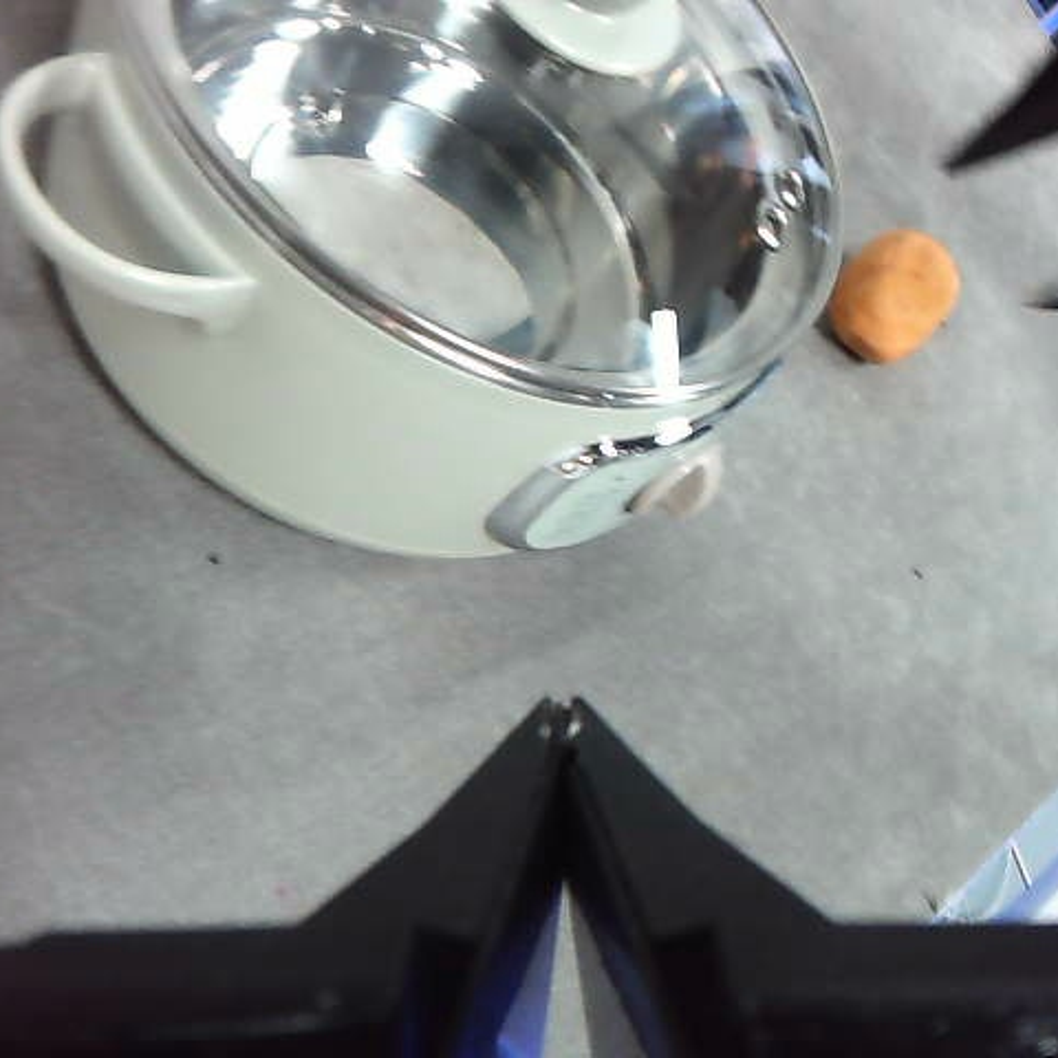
If I put my fingers on the right side of the lid, from the camera's view, are they between the lid and the orange-brown potato? -> yes
Would it be a mistake to describe the lid as being to the left of the orange-brown potato in this photo? -> no
